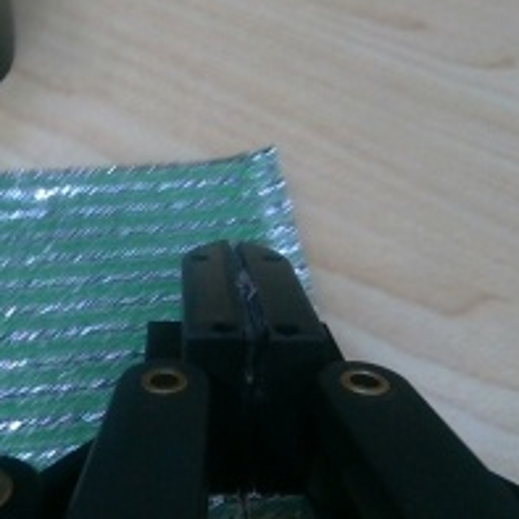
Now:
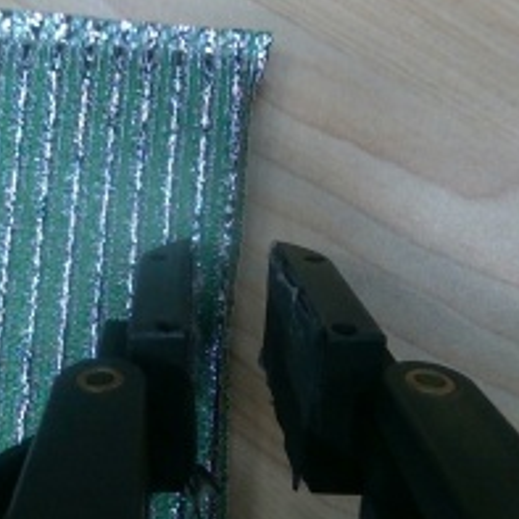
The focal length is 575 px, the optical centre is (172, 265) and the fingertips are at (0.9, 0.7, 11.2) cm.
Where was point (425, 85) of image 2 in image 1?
[390, 230]
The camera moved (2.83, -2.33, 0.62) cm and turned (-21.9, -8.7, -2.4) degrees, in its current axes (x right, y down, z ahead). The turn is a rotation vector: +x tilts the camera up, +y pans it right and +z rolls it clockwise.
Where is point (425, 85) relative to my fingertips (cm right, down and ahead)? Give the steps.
In image 1: (390, 230)
Lens distortion: small
Corrected for the turn = (390, 230) rotated by (21.9, 8.7, 2.4) degrees = (535, -7)
Shift in x = 535 − 425 = 110 px
Pixels from centre = 535 − 172 = 363 px
Depth = (focal length × move right − pixels from centre × move ahead) ÷ shift = (575 × 2.83 − 363 × 0.62) ÷ 110 = (1627.25 − 225.06) ÷ 110 = 1402.19 ÷ 110 = 12.7 cm
Right of the camera = (x − centre x) × depth ÷ focal length = (425 − 172) × 12.7 ÷ 575 = 5.6 cm
Down from the camera = (y − centre y) × depth ÷ focal length = (85 − 265) × 12.7 ÷ 575 = -4.0 cm
Offset = (right, down, depth) − fingertips = (5.6, -4.0, 12.7) − (0.9, 0.7, 11.2) = (4.7, -4.7, 1.5) cm
Between the fingers? no
